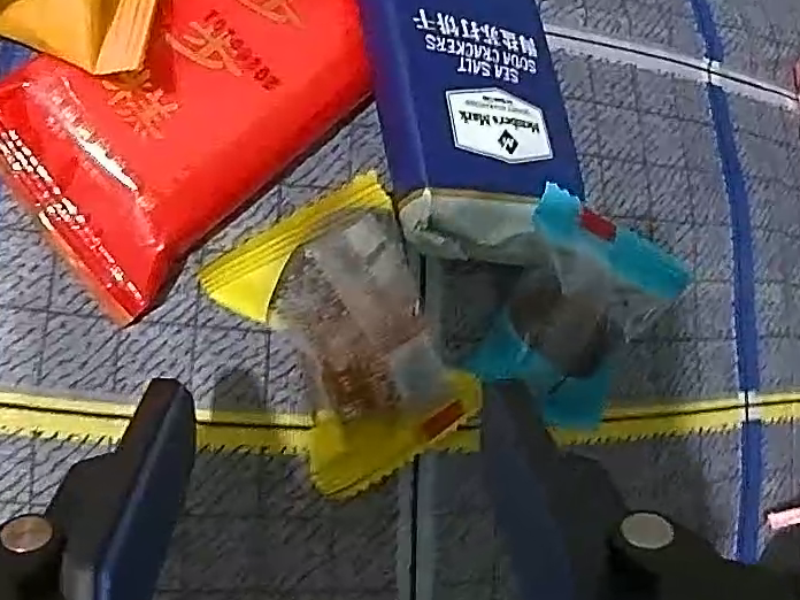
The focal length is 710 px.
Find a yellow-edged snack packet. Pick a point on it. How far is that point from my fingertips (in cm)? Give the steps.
Where the fingertips would meet: at (341, 399), depth ≈ 13.1 cm
Yellow-edged snack packet: at (329, 276), depth ≈ 13.9 cm
Ahead = object depth - fingertip depth = 13.9 - 13.1 = 0.8 cm
Right of the fingertips ≈ -0.2 cm
Down from the fingertips ≈ -2.3 cm
Distance = √(ahead² + right² + down²) = √(0.8² + (-0.2)² + (-2.3)²) = 2.4 cm
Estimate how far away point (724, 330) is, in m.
0.183
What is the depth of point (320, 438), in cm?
14.3
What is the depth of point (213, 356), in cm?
14.7
